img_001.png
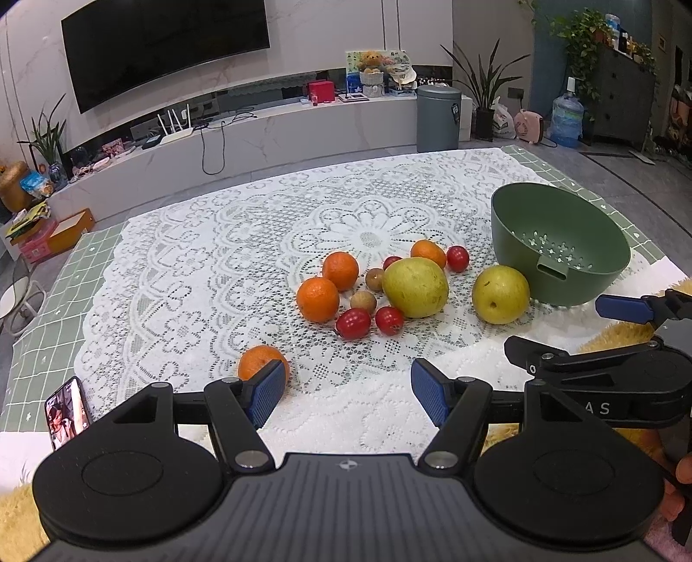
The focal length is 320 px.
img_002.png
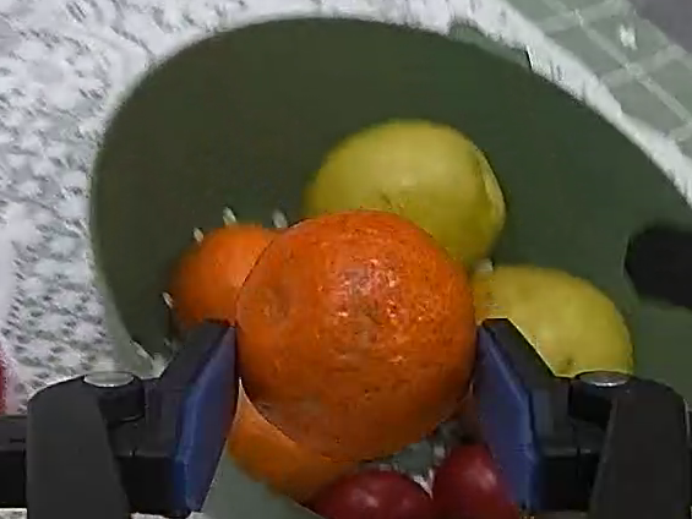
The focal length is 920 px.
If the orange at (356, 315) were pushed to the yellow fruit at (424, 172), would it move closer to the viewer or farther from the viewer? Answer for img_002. farther
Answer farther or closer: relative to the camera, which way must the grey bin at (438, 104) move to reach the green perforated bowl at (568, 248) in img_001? closer
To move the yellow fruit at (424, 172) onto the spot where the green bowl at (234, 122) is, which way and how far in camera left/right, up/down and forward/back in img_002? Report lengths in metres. left by 0.061 metres, then up by 0.016 metres, then forward by 0.004 metres
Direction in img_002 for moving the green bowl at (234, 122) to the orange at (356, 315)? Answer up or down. down
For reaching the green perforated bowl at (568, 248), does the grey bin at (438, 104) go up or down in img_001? down
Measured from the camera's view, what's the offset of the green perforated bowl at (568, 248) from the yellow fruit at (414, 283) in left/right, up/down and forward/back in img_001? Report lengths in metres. right by 0.265 metres, then up by 0.055 metres, then forward by 0.092 metres
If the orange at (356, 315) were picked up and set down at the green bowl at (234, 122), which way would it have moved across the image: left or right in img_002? left
